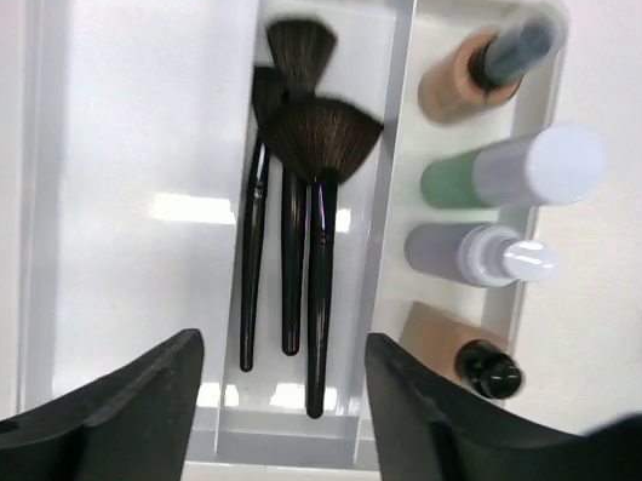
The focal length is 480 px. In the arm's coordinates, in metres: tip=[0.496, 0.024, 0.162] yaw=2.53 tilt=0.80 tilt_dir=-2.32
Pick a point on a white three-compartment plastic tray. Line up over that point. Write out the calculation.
White three-compartment plastic tray: at (141, 124)
Going straight down, the gripper lands at: (262, 293)
Gap right in the image ≈ -0.068 m
Gap up in the image ≈ 0.097 m
Image right, in the arm's axes = (cos(yaw), sin(yaw)) = (cos(2.53), sin(2.53)) = (-0.819, 0.574)
Image up, in the arm's axes = (-sin(yaw), cos(yaw)) = (-0.574, -0.819)
Move = gap right × image right + gap up × image up = -0.068 × (-0.819, 0.574) + 0.097 × (-0.574, -0.819) = (0.000, -0.118) m
Target = tip + move = (0.496, 0.024) + (0.000, -0.118) = (0.496, -0.094) m
Distance to move = √(0.000² + (-0.118)²) = 0.118 m
Lined up already (within 0.02 m)? 0.118 ≥ 0.02, so no
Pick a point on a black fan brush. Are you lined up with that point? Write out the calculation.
Black fan brush: at (324, 138)
Going straight down, the gripper lands at: (262, 293)
Gap right in the image ≈ 0.033 m
Gap up in the image ≈ 0.088 m
Image right, in the arm's axes = (cos(yaw), sin(yaw)) = (cos(2.53), sin(2.53)) = (-0.819, 0.574)
Image up, in the arm's axes = (-sin(yaw), cos(yaw)) = (-0.574, -0.819)
Move = gap right × image right + gap up × image up = 0.033 × (-0.819, 0.574) + 0.088 × (-0.574, -0.819) = (-0.078, -0.053) m
Target = tip + move = (0.496, 0.024) + (-0.078, -0.053) = (0.418, -0.029) m
Distance to move = √((-0.078)² + (-0.053)²) = 0.094 m
Lined up (within 0.02 m)? 0.094 ≥ 0.02, so no
